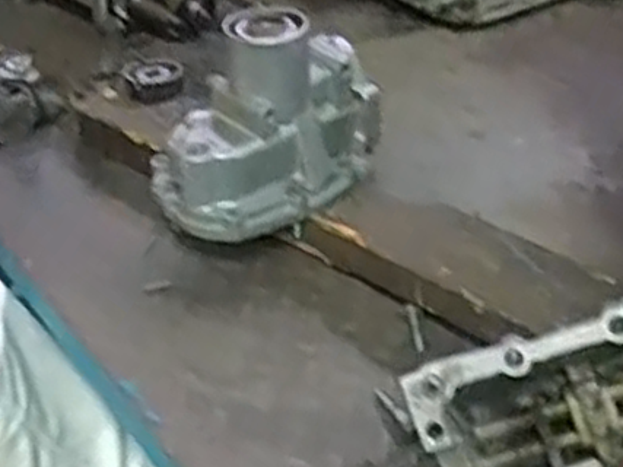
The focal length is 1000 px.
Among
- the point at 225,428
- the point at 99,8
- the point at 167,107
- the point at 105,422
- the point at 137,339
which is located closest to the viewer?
the point at 225,428

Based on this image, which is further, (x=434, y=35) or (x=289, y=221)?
(x=434, y=35)

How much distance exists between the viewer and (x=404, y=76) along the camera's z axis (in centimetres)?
111.2

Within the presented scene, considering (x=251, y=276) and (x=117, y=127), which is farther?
(x=117, y=127)

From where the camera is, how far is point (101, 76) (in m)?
1.03

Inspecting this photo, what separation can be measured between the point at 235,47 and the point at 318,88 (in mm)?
78

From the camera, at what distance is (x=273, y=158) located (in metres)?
0.77

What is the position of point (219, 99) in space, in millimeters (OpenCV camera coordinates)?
(-73, -106, 787)

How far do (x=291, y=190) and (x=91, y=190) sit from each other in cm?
23.6

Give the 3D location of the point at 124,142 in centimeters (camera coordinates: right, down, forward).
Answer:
(-17.5, -8.5, 92.7)

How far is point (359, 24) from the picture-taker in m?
1.21

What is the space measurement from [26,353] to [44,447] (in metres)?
0.08

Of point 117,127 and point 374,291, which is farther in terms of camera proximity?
point 117,127

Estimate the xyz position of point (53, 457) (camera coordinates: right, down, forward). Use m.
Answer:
(-0.219, 0.190, 0.836)

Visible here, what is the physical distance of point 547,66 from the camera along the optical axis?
1.13m

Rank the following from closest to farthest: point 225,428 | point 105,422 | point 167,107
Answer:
point 225,428
point 105,422
point 167,107

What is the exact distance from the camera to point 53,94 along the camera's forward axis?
102.2 centimetres

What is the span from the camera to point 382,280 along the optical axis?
751mm

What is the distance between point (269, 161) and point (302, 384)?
0.18m

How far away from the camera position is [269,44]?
738 mm

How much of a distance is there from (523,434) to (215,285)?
304 mm

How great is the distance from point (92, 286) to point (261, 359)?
0.574ft

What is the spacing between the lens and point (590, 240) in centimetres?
78.7
